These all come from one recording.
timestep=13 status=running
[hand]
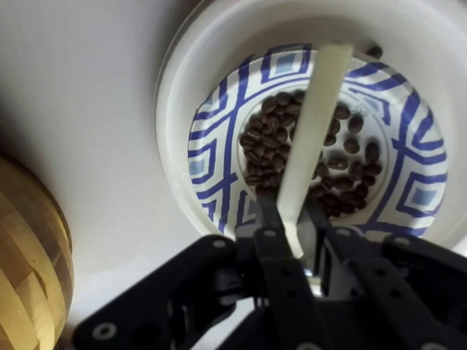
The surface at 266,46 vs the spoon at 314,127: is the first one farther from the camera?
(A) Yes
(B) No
A
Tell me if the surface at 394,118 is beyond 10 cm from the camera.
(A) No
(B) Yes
B
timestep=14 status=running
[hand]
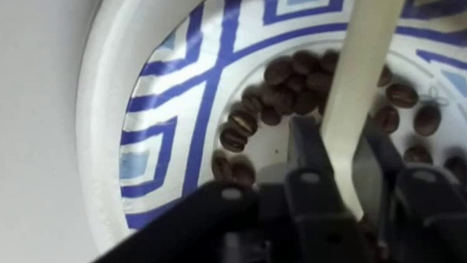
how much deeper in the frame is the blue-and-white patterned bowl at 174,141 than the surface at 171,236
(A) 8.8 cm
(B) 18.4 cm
A
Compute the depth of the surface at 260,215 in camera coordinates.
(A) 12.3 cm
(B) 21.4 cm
A
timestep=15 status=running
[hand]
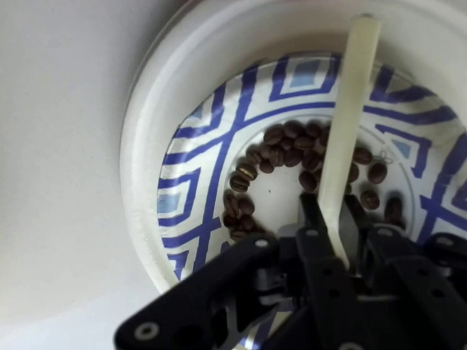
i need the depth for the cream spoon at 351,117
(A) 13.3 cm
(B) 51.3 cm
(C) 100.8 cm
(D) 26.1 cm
A
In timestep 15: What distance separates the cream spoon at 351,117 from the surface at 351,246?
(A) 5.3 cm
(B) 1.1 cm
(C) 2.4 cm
A
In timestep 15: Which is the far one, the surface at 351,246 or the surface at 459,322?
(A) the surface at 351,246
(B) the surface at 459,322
A
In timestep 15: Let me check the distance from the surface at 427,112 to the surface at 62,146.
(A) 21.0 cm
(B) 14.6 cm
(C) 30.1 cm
A
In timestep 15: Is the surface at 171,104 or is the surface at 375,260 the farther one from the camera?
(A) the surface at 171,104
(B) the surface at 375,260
A
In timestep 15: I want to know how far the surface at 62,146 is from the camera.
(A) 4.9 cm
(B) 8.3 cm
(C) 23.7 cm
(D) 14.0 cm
C
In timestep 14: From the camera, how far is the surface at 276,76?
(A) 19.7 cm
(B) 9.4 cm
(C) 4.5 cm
A
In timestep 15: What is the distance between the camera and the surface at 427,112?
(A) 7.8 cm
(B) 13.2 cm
B
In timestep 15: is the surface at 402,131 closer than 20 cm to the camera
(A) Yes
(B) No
A
